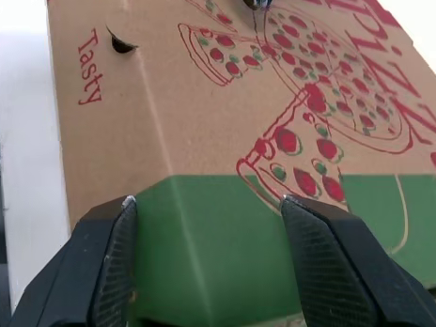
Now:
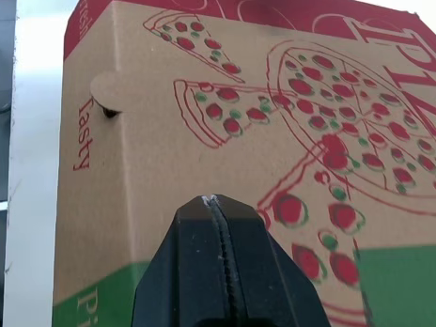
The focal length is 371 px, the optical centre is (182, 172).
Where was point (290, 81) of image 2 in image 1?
[274, 35]
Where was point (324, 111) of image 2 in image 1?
[304, 64]
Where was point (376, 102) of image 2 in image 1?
[342, 60]
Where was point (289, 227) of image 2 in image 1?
[290, 155]
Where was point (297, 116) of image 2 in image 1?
[283, 65]
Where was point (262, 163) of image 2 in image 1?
[266, 101]
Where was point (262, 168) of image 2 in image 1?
[266, 105]
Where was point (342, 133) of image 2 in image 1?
[319, 83]
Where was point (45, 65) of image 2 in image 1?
[21, 15]
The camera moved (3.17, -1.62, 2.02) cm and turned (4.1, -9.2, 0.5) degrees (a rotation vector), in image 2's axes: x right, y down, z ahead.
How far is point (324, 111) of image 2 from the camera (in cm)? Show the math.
Match in image 1: (304, 64)
Lens distortion: small
Without the rotation = (304, 64) rotated by (-4.1, 9.2, -0.5) degrees = (370, 85)
Disparity in x = 370 - 324 = 46 px
Pixels from centre = 370 - 182 = 188 px
Depth = (focal length * move right - pixels from centre * move ahead) / disparity = (371 * 3.17 - 188 * 2.02) / 46 = (1176.07 - 379.76) / 46 = 796.31 / 46 = 17.3 cm
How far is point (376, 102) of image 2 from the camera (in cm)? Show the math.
Match in image 1: (342, 60)
Lens distortion: small
Without the rotation = (342, 60) rotated by (-4.1, 9.2, -0.5) degrees = (413, 78)
Disparity in x = 413 - 376 = 37 px
Pixels from centre = 413 - 182 = 231 px
Depth = (focal length * move right - pixels from centre * move ahead) / disparity = (371 * 3.17 - 231 * 2.02) / 37 = (1176.07 - 466.62) / 37 = 709.45 / 37 = 19.2 cm
